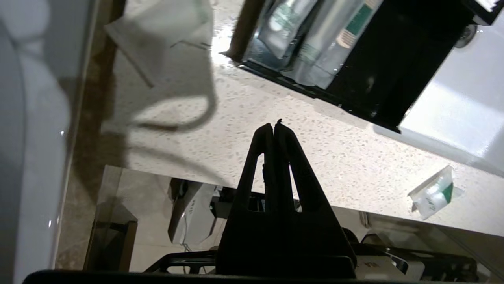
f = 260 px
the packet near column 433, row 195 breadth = 5 centimeters.
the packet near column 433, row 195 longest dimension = 8 centimeters.
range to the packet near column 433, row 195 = 42 centimeters.
